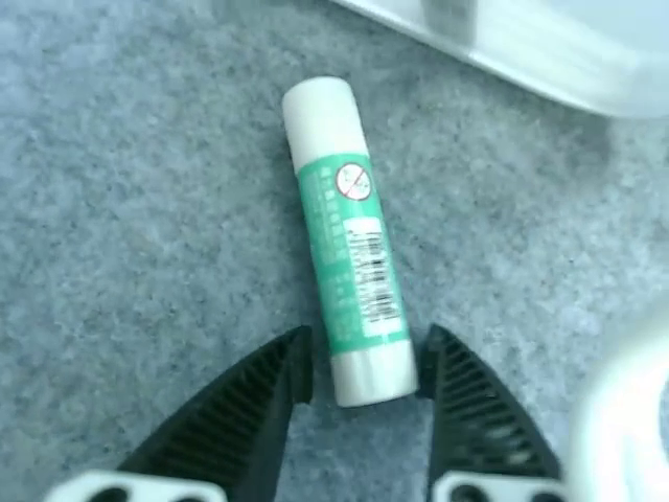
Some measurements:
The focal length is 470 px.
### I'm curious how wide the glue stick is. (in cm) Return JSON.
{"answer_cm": 2.0}

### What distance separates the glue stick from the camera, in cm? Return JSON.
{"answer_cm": 11.6}

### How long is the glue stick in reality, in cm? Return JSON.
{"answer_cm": 8.5}

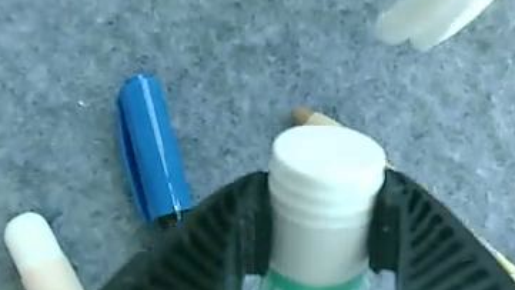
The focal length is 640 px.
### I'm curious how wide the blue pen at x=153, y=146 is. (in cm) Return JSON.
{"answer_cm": 1.6}

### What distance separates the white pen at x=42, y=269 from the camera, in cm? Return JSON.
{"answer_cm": 16.7}

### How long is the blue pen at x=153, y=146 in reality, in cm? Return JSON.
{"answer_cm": 4.0}

